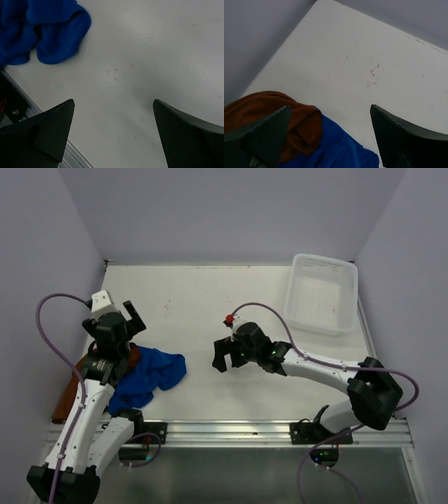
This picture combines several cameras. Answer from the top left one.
| L/R of the blue towel at column 45, row 28 w.r.t. gripper | left |
| forward gripper travel left to the blue towel at column 45, row 28 | 0.172 m |
